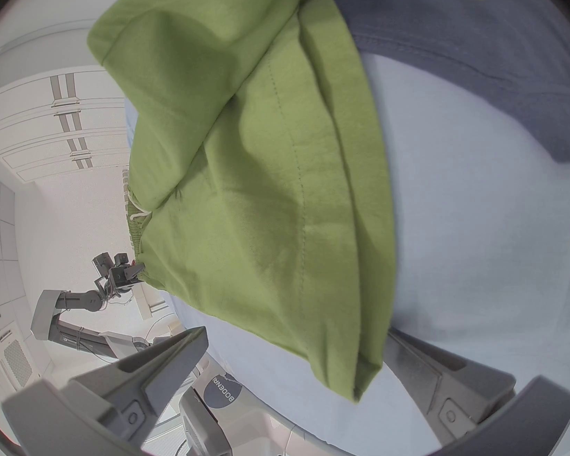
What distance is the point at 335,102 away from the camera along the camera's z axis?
65mm

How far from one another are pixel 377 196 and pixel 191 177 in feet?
0.535

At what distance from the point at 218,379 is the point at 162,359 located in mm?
316

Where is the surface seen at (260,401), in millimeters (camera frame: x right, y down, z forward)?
(-37, 254, 194)

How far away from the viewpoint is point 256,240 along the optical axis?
3.64 inches

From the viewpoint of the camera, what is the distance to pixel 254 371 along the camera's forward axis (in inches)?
6.65

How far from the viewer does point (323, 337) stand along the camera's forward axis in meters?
0.074

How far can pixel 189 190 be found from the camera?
17.0cm

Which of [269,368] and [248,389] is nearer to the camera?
[269,368]

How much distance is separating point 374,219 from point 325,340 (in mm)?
59

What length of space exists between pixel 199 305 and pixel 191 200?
11.4 centimetres

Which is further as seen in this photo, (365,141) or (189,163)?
(189,163)

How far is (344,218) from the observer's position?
70 mm

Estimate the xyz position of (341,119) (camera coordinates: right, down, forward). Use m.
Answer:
(0.023, -0.045, 0.066)

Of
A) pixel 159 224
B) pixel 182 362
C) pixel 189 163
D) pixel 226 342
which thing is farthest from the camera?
pixel 159 224

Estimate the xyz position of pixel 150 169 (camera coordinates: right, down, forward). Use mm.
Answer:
(-142, -64, 159)

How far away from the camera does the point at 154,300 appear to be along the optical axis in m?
2.740

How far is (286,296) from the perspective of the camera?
8.7 centimetres

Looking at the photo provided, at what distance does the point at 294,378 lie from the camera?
12.0 cm

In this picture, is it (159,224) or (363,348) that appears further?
(159,224)

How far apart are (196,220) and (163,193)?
0.070 metres

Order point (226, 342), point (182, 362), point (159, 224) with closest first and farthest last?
point (182, 362) → point (226, 342) → point (159, 224)

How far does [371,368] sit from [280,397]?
0.150 metres
